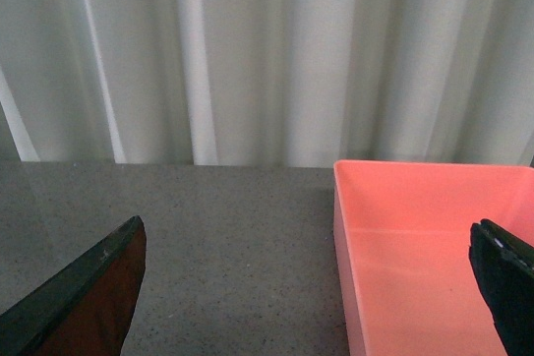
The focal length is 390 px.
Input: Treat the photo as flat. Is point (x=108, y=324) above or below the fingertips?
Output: In the photo, point (x=108, y=324) is below the fingertips.
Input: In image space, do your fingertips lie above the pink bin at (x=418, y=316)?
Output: Yes.
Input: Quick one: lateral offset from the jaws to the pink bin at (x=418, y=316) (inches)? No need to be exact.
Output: The off-center distance of the pink bin at (x=418, y=316) from the gripper centerline is 6in right.
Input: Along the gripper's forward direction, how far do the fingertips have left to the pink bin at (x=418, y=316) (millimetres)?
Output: For the fingertips to be even with the pink bin at (x=418, y=316), the arm must advance 187mm.
